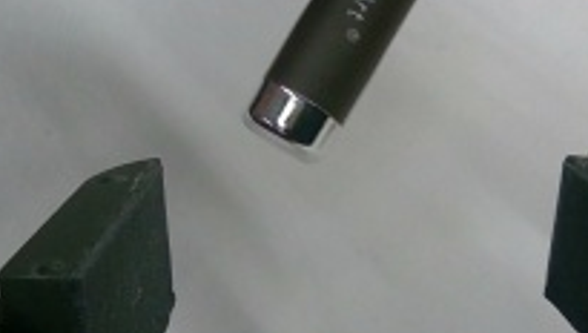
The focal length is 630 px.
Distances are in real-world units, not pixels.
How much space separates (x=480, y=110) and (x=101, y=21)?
154 mm

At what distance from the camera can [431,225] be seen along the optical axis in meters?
0.202

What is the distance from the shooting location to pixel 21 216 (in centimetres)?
18.4

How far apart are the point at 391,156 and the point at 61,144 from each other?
11.1 cm

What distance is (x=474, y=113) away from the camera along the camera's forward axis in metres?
0.246

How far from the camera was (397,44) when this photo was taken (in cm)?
27.2

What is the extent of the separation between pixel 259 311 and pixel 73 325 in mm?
104

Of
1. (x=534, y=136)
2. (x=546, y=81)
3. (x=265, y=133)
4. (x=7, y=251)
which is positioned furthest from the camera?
(x=546, y=81)

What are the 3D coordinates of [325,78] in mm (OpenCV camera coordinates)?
(6, -17, 125)

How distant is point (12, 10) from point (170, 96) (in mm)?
78

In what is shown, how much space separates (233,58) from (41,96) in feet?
0.237

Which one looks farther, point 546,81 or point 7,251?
point 546,81

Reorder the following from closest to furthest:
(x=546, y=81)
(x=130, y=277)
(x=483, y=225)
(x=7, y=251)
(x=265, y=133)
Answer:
(x=130, y=277), (x=265, y=133), (x=7, y=251), (x=483, y=225), (x=546, y=81)

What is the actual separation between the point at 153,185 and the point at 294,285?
0.295ft

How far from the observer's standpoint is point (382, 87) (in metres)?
0.250

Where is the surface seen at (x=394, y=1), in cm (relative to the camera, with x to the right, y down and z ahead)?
(2.2, -3.5, 13.5)

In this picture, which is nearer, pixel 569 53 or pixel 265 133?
pixel 265 133

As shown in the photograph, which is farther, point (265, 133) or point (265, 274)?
point (265, 274)

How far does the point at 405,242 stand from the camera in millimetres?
195

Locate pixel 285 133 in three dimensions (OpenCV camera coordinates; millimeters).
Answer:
(-1, -6, 124)

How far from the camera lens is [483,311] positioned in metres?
0.180

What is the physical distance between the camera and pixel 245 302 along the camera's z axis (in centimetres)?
17.3

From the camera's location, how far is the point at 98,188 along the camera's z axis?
3.73 inches
